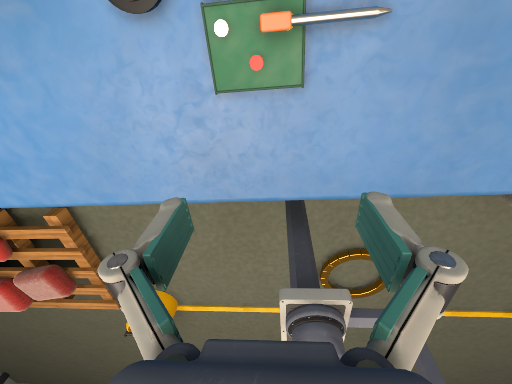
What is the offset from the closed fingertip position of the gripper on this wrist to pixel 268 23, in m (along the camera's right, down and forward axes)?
(0.009, -0.250, 0.194)

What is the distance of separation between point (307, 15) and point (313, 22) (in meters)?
0.013

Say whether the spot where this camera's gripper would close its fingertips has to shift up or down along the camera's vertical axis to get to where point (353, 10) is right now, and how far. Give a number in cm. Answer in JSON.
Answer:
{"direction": "up", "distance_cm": 26.8}

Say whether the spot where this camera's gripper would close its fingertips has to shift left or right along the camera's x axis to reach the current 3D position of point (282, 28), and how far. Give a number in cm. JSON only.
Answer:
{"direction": "right", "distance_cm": 2.9}

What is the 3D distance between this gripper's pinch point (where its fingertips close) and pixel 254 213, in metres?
1.508

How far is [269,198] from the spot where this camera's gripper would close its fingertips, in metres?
0.398

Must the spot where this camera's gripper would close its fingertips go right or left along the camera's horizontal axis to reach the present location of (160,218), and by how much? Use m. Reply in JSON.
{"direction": "left", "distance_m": 0.057}

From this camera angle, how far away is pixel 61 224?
5.364 ft

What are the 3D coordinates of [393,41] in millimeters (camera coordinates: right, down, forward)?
(211, -231, 358)

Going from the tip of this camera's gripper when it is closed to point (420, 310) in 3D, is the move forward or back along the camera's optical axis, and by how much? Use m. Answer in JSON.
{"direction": "back", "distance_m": 0.062}

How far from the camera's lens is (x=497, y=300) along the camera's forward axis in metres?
1.958

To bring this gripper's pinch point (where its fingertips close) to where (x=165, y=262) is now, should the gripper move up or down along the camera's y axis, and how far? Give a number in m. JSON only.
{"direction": "down", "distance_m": 0.022}

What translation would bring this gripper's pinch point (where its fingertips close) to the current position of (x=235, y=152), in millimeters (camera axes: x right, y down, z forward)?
(-51, -92, 341)

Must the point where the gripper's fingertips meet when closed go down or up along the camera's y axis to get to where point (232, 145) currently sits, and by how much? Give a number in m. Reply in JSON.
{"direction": "up", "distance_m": 0.105}

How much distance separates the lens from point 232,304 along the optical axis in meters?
2.263

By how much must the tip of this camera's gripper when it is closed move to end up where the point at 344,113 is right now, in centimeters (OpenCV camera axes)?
(15.1, -15.3, 28.5)

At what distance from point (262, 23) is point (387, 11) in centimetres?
17.9

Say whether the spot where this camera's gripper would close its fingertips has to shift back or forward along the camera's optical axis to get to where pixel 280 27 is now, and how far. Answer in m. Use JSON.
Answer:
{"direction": "forward", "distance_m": 0.197}

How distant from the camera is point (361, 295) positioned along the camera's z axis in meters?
1.930
